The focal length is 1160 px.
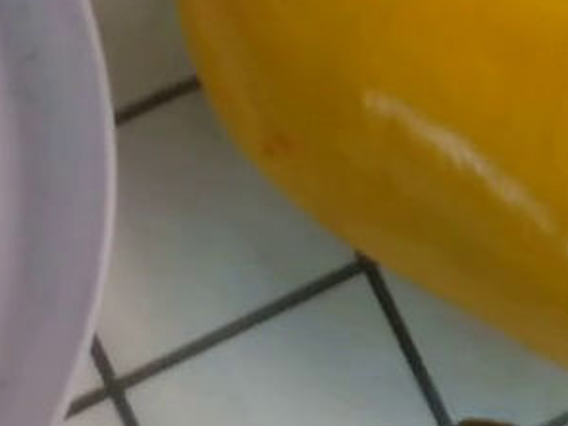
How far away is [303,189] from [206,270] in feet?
0.125

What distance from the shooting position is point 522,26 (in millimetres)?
144

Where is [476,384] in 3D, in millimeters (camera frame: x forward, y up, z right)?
(195, -29, 33)

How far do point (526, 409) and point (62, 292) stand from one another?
79mm

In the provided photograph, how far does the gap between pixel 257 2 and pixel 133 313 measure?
0.211 feet

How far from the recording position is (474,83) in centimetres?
14.4

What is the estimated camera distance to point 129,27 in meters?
0.201

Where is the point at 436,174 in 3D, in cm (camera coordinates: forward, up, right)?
(14.9, 0.5, 1.9)

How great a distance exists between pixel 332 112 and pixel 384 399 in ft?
0.205

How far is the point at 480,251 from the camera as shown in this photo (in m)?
0.152

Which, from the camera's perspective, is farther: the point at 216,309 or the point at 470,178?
the point at 216,309

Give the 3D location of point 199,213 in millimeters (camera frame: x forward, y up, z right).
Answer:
(197, 0, -14)

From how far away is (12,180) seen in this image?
19.7 centimetres

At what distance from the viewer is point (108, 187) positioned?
187 millimetres

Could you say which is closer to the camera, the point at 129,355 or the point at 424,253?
the point at 424,253

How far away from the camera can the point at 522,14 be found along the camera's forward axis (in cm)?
14.4

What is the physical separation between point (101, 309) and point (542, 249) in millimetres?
80

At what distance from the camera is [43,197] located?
0.196 meters

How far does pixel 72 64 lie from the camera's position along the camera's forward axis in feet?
0.630

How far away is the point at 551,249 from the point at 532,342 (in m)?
0.021
